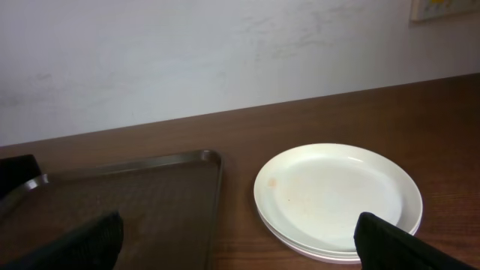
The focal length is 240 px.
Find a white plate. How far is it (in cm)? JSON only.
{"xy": [325, 182], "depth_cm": 33.0}
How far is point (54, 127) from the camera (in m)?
0.690
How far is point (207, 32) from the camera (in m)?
0.547
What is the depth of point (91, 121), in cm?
67.6
